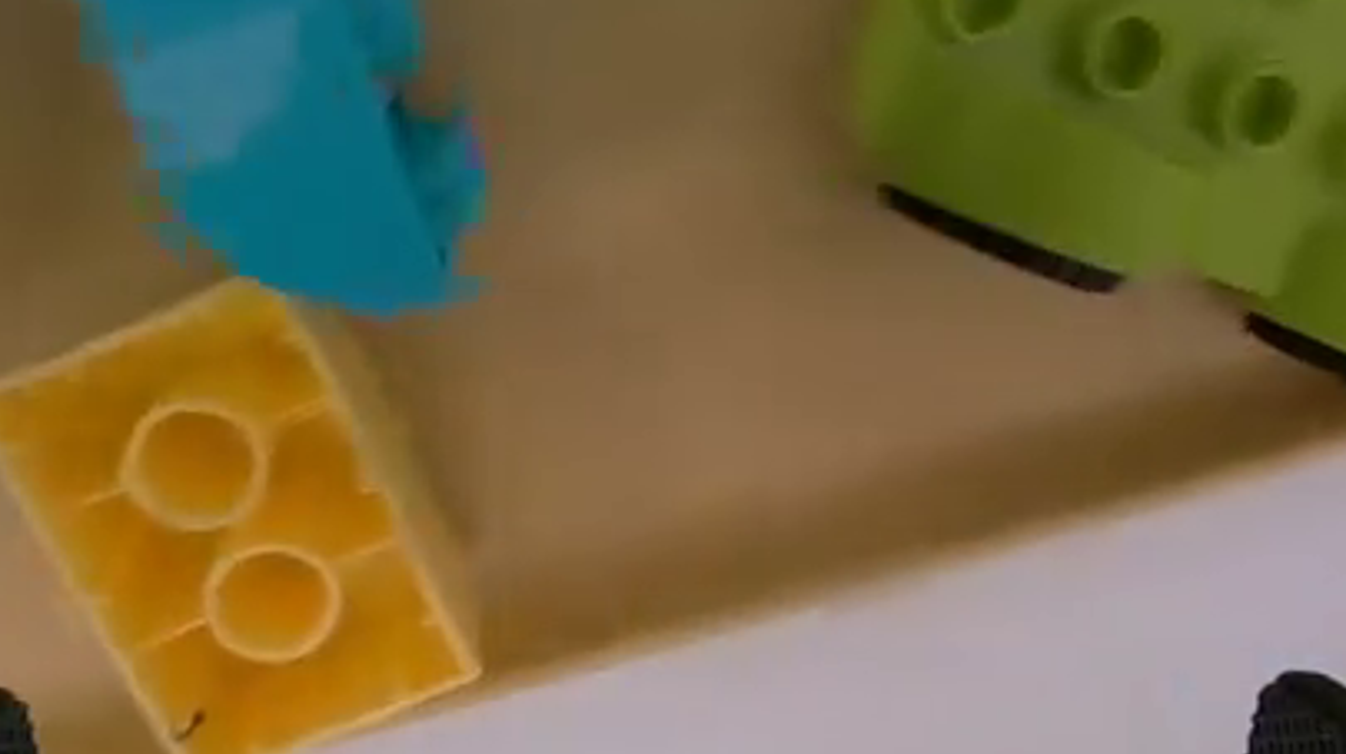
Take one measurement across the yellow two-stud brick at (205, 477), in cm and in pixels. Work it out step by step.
True span: about 4.6 cm
Edge pixels: (120, 335), (354, 725)
Apparent span = sqrt((354 - 120)^2 + (725 - 335)^2) = 455 px
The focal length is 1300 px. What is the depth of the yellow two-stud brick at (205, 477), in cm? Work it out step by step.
Distance from the camera = focal length * true span / apparent span = 1300 * 4.6 / 455 = 13.1 cm
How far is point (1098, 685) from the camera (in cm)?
17.5
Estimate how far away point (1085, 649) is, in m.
0.174
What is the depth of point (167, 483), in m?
0.128
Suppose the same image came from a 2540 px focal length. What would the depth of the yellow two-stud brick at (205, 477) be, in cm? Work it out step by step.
Distance from the camera = focal length * true span / apparent span = 2540 * 4.6 / 455 = 25.7 cm
